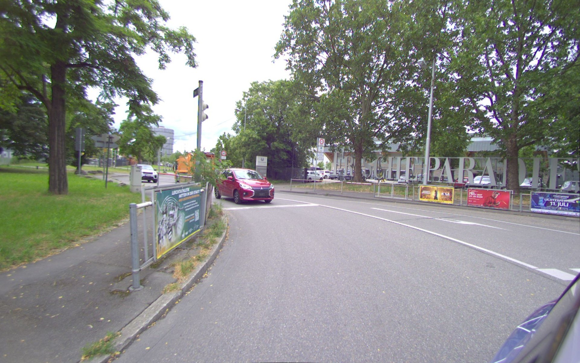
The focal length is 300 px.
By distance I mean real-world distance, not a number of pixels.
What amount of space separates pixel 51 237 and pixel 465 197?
788 inches

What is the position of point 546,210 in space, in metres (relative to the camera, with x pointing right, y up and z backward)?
(11.98, -1.42, -13.77)

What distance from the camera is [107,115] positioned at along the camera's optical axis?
4154 cm

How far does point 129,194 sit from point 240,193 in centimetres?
410

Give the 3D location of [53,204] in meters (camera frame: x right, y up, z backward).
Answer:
(-5.75, -0.64, -7.43)

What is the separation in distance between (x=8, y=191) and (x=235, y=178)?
7.57 m

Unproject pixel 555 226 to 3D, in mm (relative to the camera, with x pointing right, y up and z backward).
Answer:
(8163, -1398, -9070)

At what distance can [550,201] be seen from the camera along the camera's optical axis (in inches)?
538

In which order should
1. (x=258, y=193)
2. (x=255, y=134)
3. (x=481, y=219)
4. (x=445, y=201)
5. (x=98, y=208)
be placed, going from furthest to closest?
(x=255, y=134), (x=445, y=201), (x=258, y=193), (x=481, y=219), (x=98, y=208)

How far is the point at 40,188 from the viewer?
1068 centimetres

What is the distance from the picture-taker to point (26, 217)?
5.74 m

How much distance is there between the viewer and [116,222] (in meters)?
6.70

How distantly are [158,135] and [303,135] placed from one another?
4419 cm

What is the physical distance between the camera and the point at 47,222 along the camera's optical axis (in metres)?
5.46

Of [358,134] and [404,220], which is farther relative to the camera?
[358,134]

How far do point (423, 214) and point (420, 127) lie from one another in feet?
67.2

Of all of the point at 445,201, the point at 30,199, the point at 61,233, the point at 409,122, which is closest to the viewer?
the point at 61,233

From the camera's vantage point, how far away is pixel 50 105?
9778 millimetres

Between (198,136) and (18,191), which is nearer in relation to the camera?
(198,136)

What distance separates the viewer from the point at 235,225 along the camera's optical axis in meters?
7.72

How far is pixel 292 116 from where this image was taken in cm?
2679

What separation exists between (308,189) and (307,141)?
5.62 meters

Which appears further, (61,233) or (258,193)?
(258,193)
